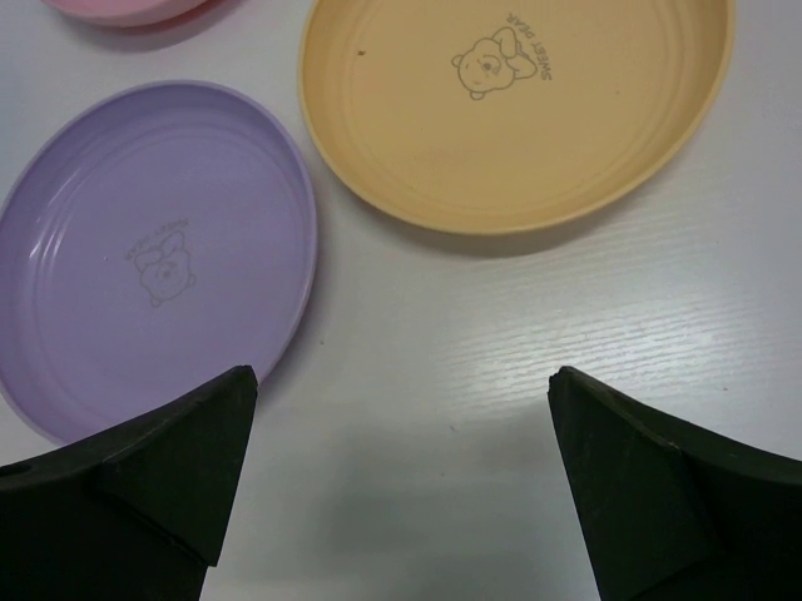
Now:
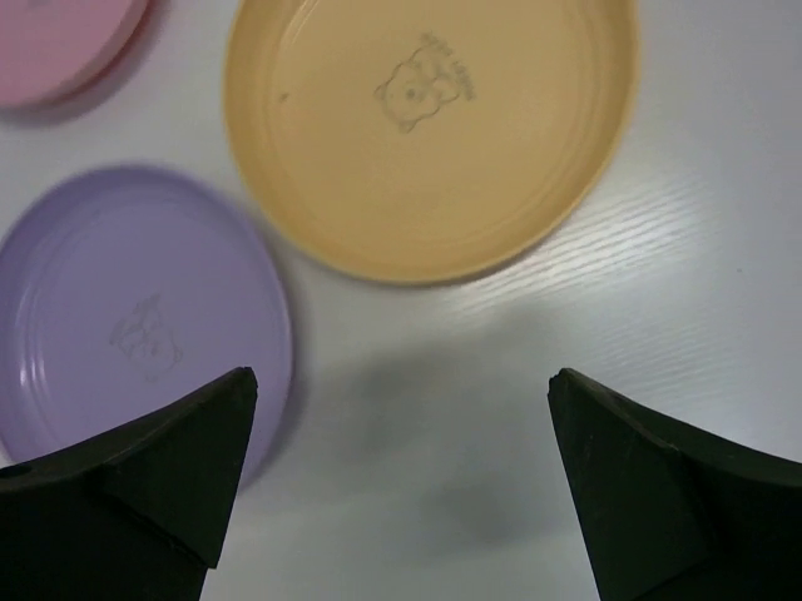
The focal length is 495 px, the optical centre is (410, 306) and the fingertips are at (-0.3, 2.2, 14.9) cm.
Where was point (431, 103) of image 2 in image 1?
[506, 77]
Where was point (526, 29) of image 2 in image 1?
[613, 22]
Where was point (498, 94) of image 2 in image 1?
[575, 77]
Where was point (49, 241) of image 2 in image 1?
[95, 149]
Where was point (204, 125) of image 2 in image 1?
[278, 69]
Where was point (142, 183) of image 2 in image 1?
[202, 105]
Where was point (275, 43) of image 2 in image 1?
[364, 3]
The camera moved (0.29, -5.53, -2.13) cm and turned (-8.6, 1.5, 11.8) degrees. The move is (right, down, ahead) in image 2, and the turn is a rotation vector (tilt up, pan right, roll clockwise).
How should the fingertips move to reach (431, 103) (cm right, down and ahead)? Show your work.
Match in image 1: (506, 77)
Lens distortion: small
Without the rotation = (506, 77) rotated by (8.6, -1.5, -11.8) degrees = (440, -35)
Disparity in y = -35 − 103 = -138 px
Pixels from centre = -35 − 306 = -341 px
Depth = (focal length × move down − pixels from centre × move ahead) / disparity = (495 × (-5.53) − (-341) × (-2.13)) / (-138) = (-2737.35 − 726.33) / (-138) = -3463.68 / (-138) = 25.1 cm
Right of the camera = (x − centre x) × depth / focal length = (431 − 410) × 25.1 / 495 = 1.1 cm
Down from the camera = (y − centre y) × depth / focal length = (103 − 306) × 25.1 / 495 = -10.3 cm
Offset = (right, down, depth) − fingertips = (1.1, -10.3, 25.1) − (-0.3, 2.2, 14.9) = (1.4, -12.5, 10.2) cm
Would the fingertips close on that exact spot? no
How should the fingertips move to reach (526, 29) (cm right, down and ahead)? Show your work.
Match in image 1: (613, 22)
Lens distortion: small
Without the rotation = (613, 22) rotated by (8.6, -1.5, -11.8) degrees = (543, -123)
Disparity in y = -123 − 29 = -152 px
Pixels from centre = -123 − 306 = -429 px
Depth = (focal length × move down − pixels from centre × move ahead) / disparity = (495 × (-5.53) − (-429) × (-2.13)) / (-152) = (-2737.35 − 913.77) / (-152) = -3651.12 / (-152) = 24.0 cm
Right of the camera ≈ 5.7 cm
Down from the camera ≈ -13.6 cm
Offset = (right, down, depth) − fingertips = (5.7, -13.6, 24.0) − (-0.3, 2.2, 14.9) = (6.0, -15.8, 9.1) cm
Would the fingertips close on that exact spot? no
